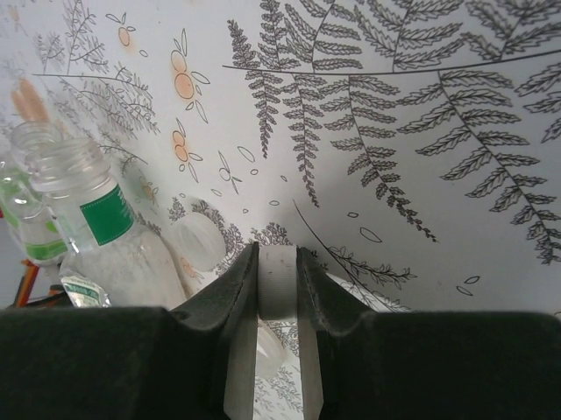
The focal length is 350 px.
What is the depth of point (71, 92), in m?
0.225
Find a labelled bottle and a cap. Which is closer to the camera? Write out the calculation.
Labelled bottle: pixel (88, 201), depth ≈ 18.8 cm
Cap: pixel (279, 290), depth ≈ 13.3 cm
Depths: 13.3 < 18.8
Answer: cap
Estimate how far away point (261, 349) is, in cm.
21.3
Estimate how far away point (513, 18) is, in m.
0.070
